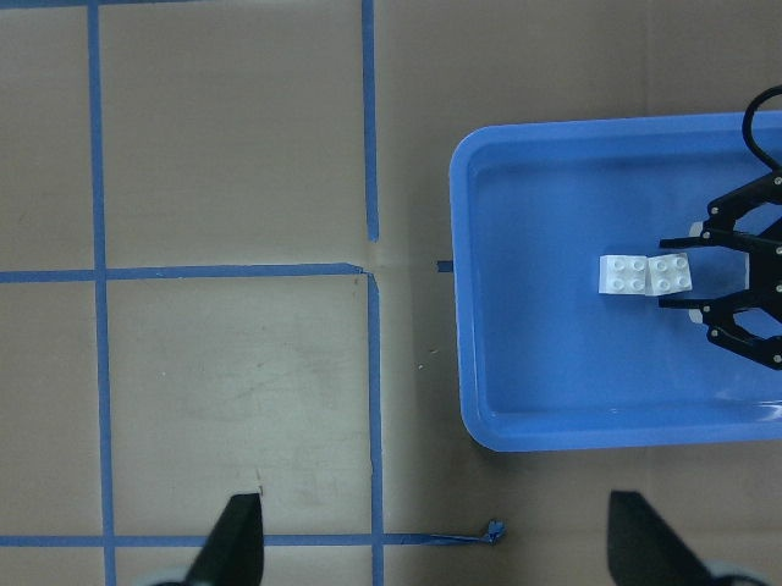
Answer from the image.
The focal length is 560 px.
Which way, and how far, should the hand shift sideways to be centered on the tray at (568, 366), in centimeters? Right by 13.9 centimeters
What is the forward (approach-axis) distance from the jaw tips to the tray at (568, 366), in centimeters? 32.7 centimeters
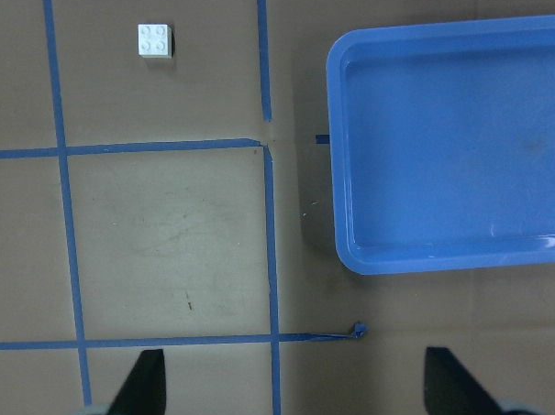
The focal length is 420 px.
Which way, and how far, should the hand shift sideways to be centered on the tray at (441, 107), in centimeters? Right by 18.9 centimeters
What is the forward (approach-axis) distance from the jaw tips to the tray at (441, 107), in centimeters? 33.5 centimeters
